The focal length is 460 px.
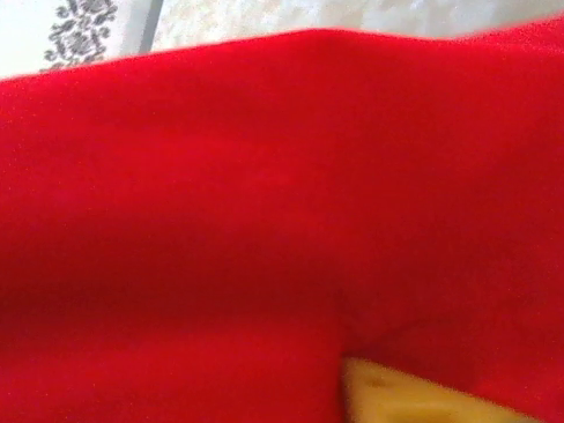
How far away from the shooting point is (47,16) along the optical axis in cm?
57.9

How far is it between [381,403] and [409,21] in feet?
0.879

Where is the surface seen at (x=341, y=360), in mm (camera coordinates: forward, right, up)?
(86, 11, -28)

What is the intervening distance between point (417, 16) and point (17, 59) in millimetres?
504

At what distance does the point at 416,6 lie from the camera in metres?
0.281

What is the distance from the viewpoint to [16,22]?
557 millimetres

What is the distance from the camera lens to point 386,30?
0.296m

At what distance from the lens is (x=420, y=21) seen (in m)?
0.277

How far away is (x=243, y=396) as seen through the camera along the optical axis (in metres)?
0.071

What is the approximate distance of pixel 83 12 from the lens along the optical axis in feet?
1.985

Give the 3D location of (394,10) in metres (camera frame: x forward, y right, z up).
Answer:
(0.294, 0.074, 0.131)

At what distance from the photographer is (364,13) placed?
31.4 cm

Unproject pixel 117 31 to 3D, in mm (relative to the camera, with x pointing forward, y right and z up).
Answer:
(637, -231, 252)

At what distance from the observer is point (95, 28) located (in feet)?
2.024
